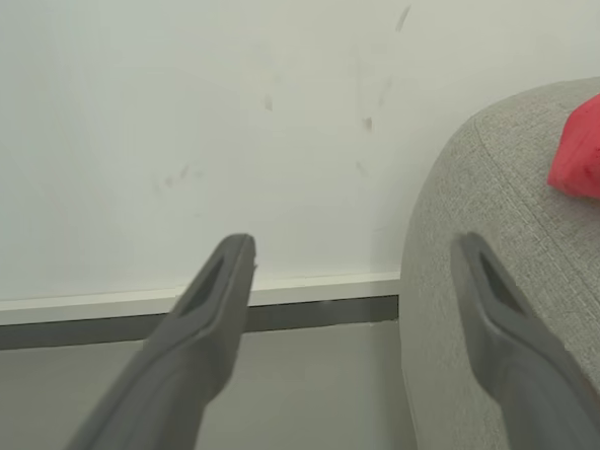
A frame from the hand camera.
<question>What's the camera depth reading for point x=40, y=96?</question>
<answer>18.0 inches</answer>
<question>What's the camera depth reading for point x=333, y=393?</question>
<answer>20.2 inches</answer>
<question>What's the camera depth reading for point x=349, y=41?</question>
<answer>16.3 inches</answer>
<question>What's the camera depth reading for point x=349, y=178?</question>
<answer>19.1 inches</answer>
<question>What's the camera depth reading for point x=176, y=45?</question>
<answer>16.8 inches</answer>
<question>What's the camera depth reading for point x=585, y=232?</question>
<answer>6.9 inches</answer>
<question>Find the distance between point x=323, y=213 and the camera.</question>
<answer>20.1 inches</answer>
